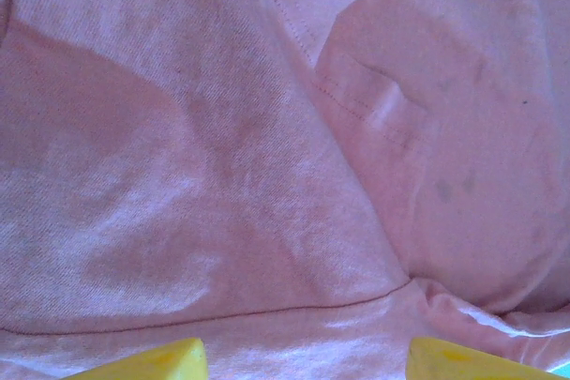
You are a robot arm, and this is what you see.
How much more must the gripper move forward for its fingers to be level with the pink hem at 309,352, in mm?
74 millimeters or so.
Looking at the image, how far left or right of the fingertips is the pink hem at 309,352, in mm?
Roughly 3 millimeters to the right for the pink hem at 309,352.
